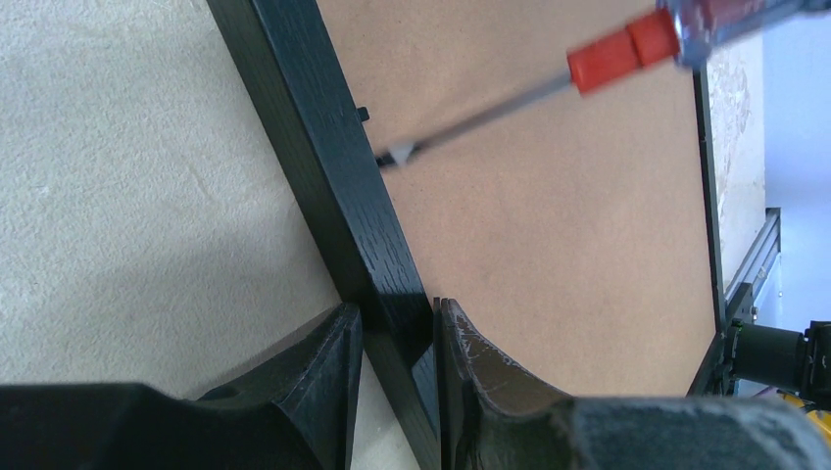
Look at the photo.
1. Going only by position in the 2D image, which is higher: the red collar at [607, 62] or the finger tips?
the red collar at [607, 62]
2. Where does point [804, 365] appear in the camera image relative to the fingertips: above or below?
below
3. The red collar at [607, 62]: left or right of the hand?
right
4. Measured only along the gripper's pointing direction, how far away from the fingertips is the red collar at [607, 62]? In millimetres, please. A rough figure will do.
14 mm
